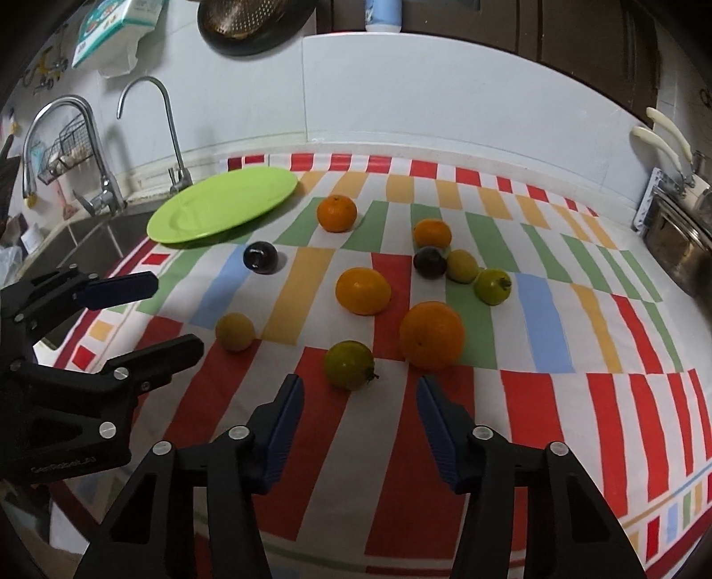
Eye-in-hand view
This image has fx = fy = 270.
Q1. Horizontally speaking, is the green fruit at (x=349, y=364) between the yellow-brown fruit at (x=235, y=331) and the left edge of the image?
A1. no

Q2. If arms enter from the left and right edges of the photo and the nearer arm always does the grasp, should the left arm take the green plate at (x=224, y=203)?
A2. yes

Q3. If the robot finishes with the yellow-brown fruit at (x=235, y=331) and moves on to the green fruit at (x=349, y=364), is its sideways motion in the image to the left or right?
A3. right

Q4. Moving the green plate at (x=224, y=203) away from the photo's centre by pushing: which side is the pusher on, left or right?
A4. right

Q5. If a scanner read this picture from top to bottom, which of the green fruit at (x=349, y=364) or the dark plum at (x=260, y=256) would get scanned last?
A5. the green fruit

